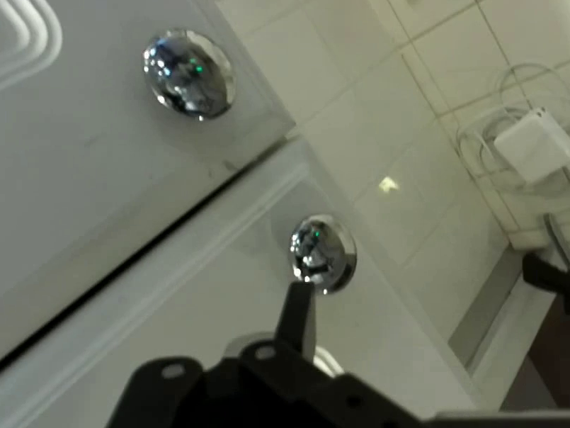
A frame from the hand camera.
[request] If the length of the round silver knob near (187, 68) is found by multiplying the length of the white charger by some factor, would a factor smaller than 1 be wrong?
[reply] No
[request] True or false: the white charger is not larger than the round silver knob in real life?
[reply] False
[request] If a marble started at the round silver knob and rolled straight toward the right edge of the photo, would it cross the photo's centre line?
[reply] Yes
[request] A box must be placed so both the round silver knob and the white charger are to its right in the image. Which one should it sit just beside, the round silver knob or the white charger?
[reply] The round silver knob
[request] Suppose two copies of the white charger slid sideways at the same speed in opposite directions. Which way, right or left, is the one that exits the photo first going?
[reply] Right
[request] Is the sign of range_to(the white charger) minus range_to(the round silver knob) positive or negative?
[reply] Positive
